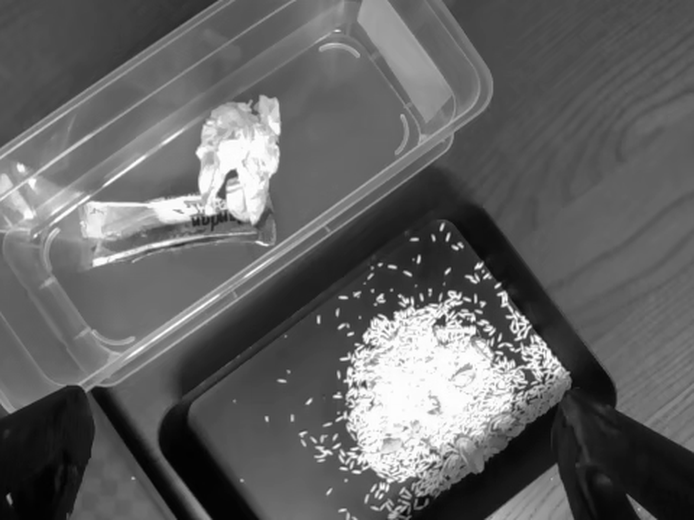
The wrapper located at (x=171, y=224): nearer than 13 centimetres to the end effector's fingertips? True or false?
false
